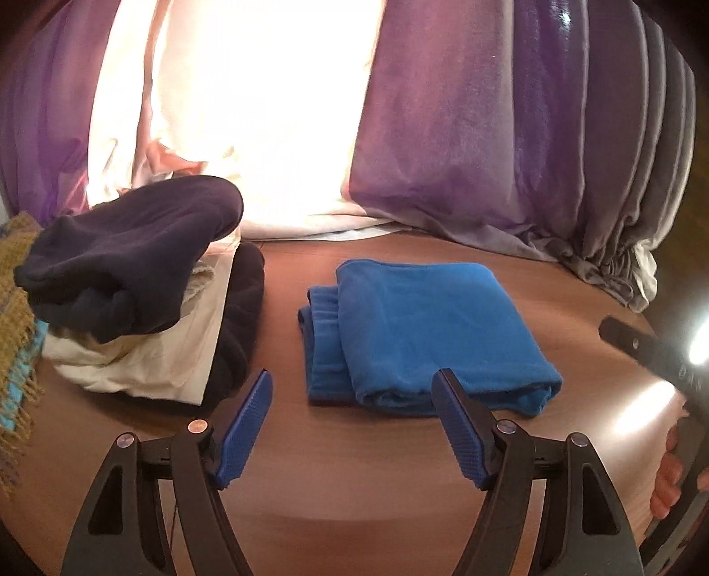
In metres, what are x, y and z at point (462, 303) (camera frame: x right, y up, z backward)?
(0.115, -0.016, -0.270)

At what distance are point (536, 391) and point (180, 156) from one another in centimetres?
54.0

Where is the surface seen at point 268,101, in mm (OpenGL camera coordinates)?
(-123, 271, -309)

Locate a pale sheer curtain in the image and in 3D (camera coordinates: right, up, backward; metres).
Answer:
(248,114), at (-0.153, 0.254, -0.314)

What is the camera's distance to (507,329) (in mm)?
256

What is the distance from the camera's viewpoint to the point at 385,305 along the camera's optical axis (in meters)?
0.243

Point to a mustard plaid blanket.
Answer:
(16,311)

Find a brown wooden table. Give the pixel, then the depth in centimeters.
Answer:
(355, 480), 17.8 centimeters

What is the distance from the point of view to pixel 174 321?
140 millimetres

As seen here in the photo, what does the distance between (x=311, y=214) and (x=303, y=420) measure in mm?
337

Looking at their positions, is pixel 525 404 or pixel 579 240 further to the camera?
pixel 579 240

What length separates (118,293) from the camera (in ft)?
0.348

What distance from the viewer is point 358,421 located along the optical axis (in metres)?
0.221

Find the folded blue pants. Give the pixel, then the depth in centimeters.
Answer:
(422, 337), 22.6 centimeters

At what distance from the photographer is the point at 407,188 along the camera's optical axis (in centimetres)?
42.3

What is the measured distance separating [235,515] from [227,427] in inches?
6.18

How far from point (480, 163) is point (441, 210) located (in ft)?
0.435

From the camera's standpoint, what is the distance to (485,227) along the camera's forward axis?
48.3cm

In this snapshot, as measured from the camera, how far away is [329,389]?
0.211 metres

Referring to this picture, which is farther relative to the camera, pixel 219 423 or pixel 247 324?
pixel 247 324
